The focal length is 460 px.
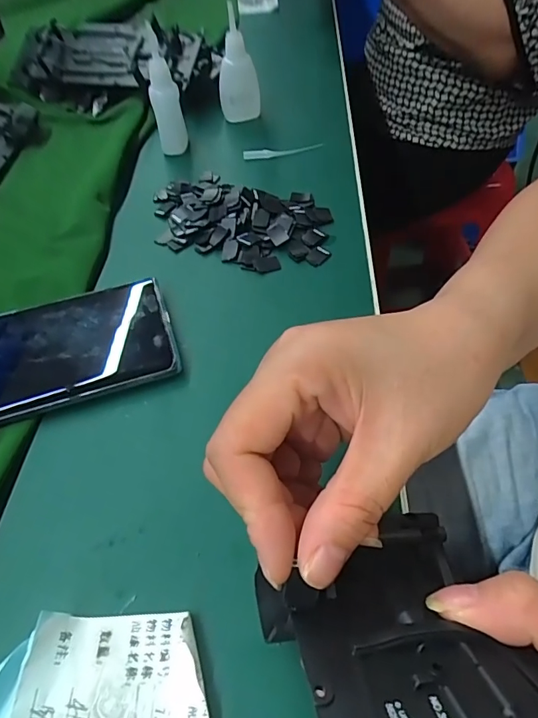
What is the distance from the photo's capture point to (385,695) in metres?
0.110

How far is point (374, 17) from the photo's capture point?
73.3 cm

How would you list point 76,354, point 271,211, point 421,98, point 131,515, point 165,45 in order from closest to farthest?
point 131,515 < point 76,354 < point 271,211 < point 165,45 < point 421,98

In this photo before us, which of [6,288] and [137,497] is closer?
[137,497]

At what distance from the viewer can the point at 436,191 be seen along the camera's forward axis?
774 mm

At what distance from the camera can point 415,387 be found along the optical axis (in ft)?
0.449

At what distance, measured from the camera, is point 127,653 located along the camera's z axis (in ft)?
0.547

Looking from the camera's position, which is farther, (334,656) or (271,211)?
(271,211)

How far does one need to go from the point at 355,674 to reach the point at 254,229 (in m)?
0.259

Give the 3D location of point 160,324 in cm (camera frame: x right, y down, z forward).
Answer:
(-5.9, -1.9, 25.3)

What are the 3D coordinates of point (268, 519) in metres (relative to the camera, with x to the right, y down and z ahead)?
(0.000, 0.044, 0.127)

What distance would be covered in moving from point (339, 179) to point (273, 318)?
15.6cm

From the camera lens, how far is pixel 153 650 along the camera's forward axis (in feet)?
0.548

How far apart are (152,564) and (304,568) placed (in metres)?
0.085

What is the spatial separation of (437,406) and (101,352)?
0.173 meters

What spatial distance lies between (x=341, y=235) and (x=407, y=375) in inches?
7.64

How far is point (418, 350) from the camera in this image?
13.9cm

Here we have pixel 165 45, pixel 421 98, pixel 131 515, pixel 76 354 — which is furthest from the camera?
pixel 421 98

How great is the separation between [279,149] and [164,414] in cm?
24.8

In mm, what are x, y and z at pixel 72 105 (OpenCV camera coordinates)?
(-191, -246, 453)

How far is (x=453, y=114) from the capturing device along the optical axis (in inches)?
27.23

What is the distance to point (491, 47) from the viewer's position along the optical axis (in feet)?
1.800

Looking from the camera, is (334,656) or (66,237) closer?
(334,656)
